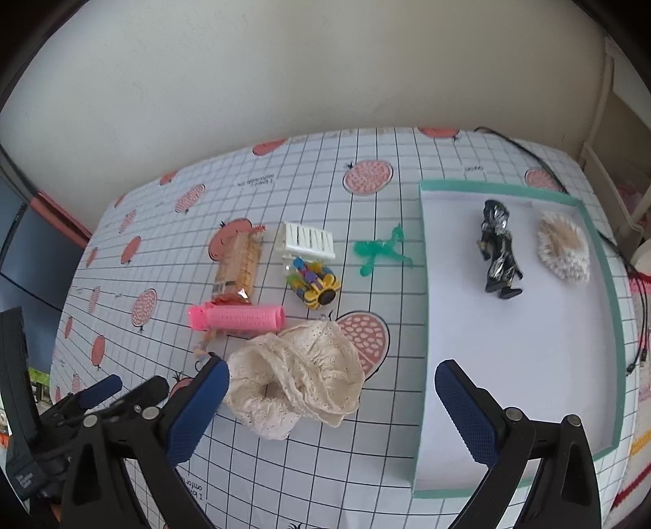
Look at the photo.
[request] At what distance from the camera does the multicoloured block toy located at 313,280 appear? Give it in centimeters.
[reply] 20.8
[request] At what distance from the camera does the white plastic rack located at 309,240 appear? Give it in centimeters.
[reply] 22.3
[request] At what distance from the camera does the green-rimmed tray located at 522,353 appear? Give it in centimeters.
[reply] 16.7
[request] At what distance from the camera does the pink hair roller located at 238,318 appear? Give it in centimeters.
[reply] 22.4
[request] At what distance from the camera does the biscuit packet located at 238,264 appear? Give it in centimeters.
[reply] 25.4
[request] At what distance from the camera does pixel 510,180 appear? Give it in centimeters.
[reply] 24.3
